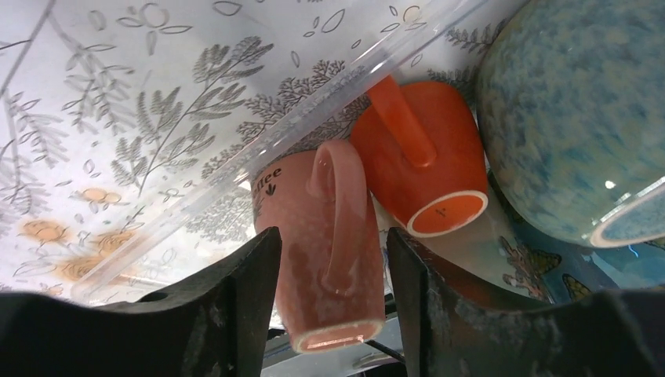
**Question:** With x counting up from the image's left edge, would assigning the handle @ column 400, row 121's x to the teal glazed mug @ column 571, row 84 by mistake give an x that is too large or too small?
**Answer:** too small

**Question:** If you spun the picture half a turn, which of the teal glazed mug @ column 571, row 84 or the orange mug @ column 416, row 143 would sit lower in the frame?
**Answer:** the teal glazed mug

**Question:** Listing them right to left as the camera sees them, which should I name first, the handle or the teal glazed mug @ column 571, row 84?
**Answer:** the teal glazed mug

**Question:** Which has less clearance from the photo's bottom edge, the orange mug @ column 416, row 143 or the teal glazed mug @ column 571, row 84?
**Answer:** the orange mug

